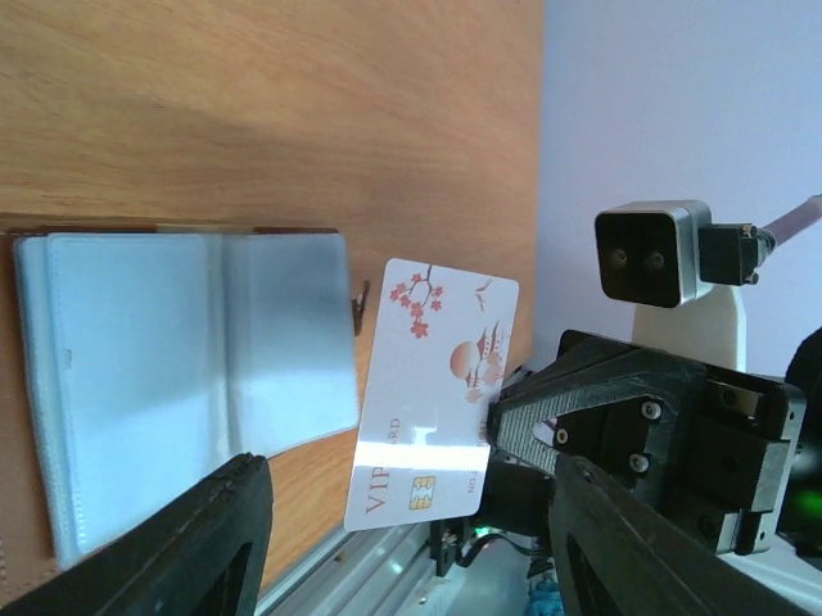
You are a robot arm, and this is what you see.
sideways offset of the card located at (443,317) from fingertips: 0.4 in right
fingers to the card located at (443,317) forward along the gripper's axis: 2.8 in
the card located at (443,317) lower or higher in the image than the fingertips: higher
